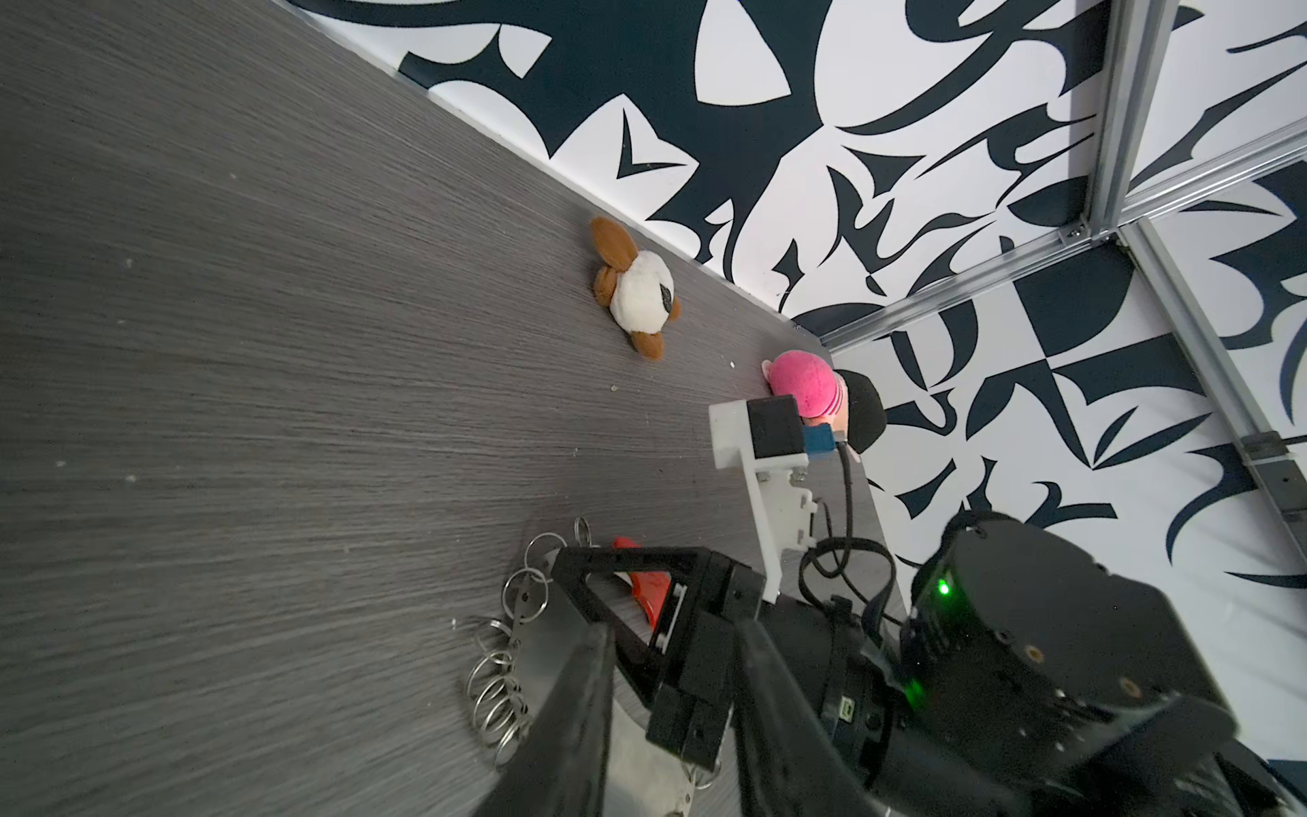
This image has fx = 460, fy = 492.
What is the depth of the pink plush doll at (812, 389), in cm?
57.5
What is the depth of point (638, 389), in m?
0.371
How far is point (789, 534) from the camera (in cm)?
22.3
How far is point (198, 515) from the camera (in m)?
0.158
